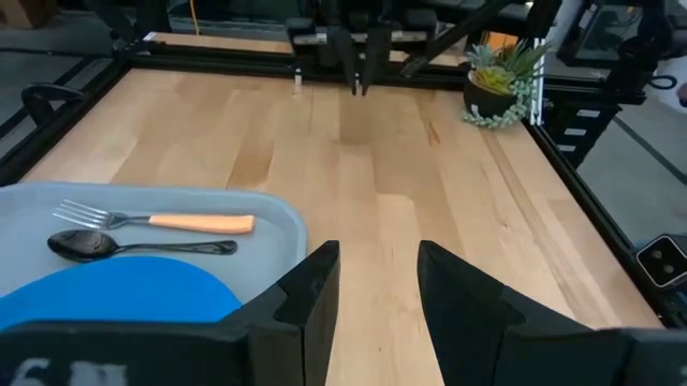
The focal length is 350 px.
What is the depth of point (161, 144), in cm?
49.3
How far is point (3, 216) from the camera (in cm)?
36.7
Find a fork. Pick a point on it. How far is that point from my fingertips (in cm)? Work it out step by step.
Where the fingertips would meet: at (378, 257), depth: about 11.0 cm
Fork: at (161, 221), depth: about 37.8 cm
Forward = object depth - fingertip depth = 37.8 - 11.0 = 26.8 cm
Right of the fingertips: about -21.2 cm
Down from the fingertips: about 0.8 cm
Total distance = sqrt(forward^2 + right^2 + down^2) = sqrt(26.8^2 + (-21.2)^2 + 0.8^2) = 34.2 cm
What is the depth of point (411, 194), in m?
0.465
